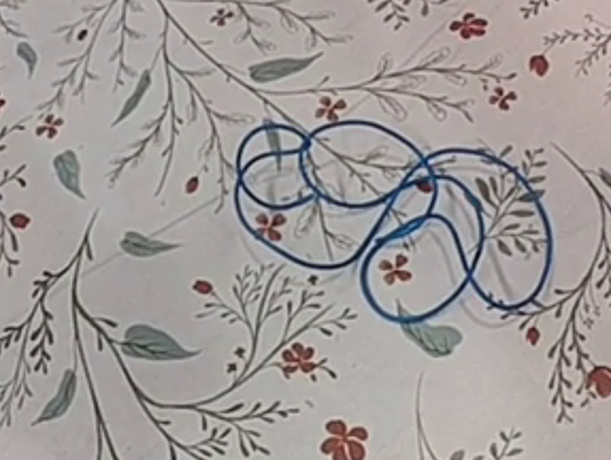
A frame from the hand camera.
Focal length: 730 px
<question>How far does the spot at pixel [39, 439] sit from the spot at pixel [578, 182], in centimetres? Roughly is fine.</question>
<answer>24 cm</answer>
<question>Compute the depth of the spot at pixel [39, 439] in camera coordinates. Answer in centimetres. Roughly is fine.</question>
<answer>26 cm</answer>
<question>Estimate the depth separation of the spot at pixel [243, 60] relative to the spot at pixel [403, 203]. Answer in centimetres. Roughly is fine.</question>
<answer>5 cm</answer>
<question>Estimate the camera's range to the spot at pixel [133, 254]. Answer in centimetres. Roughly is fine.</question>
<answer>30 cm</answer>
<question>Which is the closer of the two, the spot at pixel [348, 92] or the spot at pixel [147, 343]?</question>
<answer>the spot at pixel [147, 343]</answer>
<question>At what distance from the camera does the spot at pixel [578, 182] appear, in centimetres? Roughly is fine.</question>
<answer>28 cm</answer>
